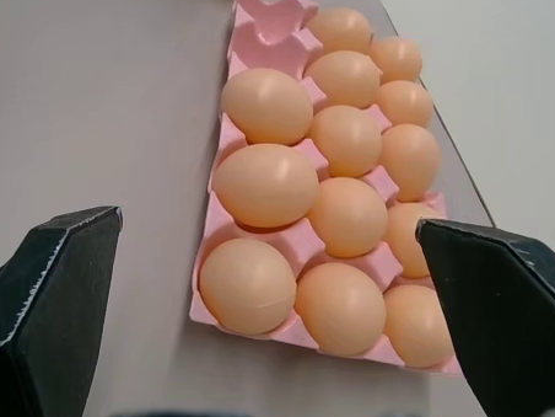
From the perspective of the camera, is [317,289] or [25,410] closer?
[25,410]

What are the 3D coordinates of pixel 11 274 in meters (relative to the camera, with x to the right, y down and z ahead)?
(-0.036, 0.009, 0.064)

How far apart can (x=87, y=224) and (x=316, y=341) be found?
0.482ft

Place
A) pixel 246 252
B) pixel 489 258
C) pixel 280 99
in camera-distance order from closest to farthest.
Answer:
1. pixel 489 258
2. pixel 246 252
3. pixel 280 99

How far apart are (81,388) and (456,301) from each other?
6.8cm

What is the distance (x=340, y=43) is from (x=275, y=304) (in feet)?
0.60

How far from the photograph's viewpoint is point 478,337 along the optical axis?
0.09m

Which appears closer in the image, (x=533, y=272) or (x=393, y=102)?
(x=533, y=272)

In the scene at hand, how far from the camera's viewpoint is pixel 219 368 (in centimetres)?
20.7

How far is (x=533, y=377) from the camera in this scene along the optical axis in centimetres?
7.3

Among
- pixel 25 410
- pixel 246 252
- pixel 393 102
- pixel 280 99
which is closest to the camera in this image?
pixel 25 410

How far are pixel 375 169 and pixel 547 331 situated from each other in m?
0.20

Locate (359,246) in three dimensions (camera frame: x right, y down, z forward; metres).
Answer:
(0.038, 0.018, 0.231)

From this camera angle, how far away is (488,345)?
83 mm

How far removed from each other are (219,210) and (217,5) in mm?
180

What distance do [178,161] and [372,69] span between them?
0.12 meters

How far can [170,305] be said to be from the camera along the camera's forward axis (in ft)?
0.69

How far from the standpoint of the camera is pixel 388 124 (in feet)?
0.94

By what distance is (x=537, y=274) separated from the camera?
0.07 metres

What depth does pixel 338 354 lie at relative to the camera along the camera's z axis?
212 mm

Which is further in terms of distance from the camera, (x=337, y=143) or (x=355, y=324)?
(x=337, y=143)

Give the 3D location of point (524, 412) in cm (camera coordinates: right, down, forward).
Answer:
(3.6, 3.0, 7.5)

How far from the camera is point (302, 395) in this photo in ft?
0.72
